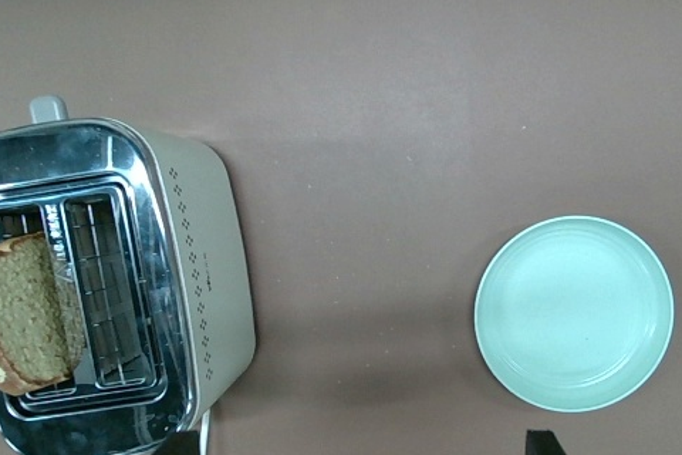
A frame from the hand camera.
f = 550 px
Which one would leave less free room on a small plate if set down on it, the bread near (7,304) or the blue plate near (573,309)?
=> The blue plate
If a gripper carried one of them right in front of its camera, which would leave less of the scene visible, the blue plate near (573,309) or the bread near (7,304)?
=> The blue plate
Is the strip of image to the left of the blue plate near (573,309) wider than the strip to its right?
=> Yes
